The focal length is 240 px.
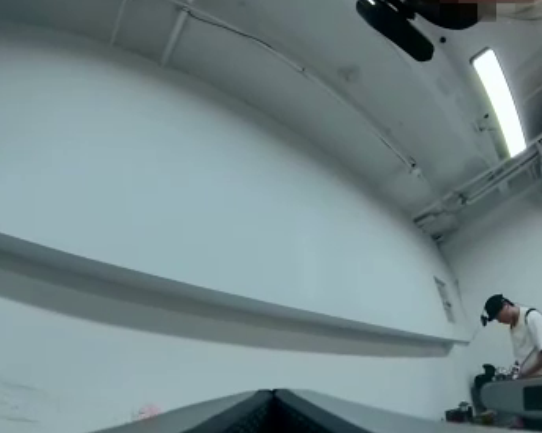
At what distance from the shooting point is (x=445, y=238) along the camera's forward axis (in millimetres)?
3167

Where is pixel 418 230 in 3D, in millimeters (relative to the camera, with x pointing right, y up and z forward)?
(1905, -124, 2827)

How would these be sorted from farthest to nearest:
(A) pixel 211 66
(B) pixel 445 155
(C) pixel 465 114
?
(B) pixel 445 155, (C) pixel 465 114, (A) pixel 211 66

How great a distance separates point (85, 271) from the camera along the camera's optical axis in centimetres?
66.2

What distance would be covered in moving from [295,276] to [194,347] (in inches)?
21.14

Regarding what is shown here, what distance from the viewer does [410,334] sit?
1.470m

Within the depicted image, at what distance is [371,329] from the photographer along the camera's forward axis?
4.209ft

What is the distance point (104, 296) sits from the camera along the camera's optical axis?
689 mm

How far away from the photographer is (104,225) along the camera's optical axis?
0.690 m

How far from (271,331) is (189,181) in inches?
30.23

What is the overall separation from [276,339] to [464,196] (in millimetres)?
2854

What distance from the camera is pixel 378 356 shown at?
1.304 metres

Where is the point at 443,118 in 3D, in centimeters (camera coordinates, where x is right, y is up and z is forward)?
(167.2, 102.5, 205.3)

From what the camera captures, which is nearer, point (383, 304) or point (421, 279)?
point (383, 304)

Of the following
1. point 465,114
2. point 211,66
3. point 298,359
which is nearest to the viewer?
point 298,359

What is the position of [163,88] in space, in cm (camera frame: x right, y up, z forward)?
(-64.5, 80.6, 135.1)

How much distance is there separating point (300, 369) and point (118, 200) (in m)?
1.044

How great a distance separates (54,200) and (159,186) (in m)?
0.393

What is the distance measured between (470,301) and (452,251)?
2.574ft

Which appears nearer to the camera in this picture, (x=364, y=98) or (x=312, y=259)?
(x=312, y=259)

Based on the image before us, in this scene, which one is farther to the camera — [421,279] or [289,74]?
[421,279]

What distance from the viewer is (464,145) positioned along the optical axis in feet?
7.347

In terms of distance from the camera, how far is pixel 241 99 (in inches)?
72.25
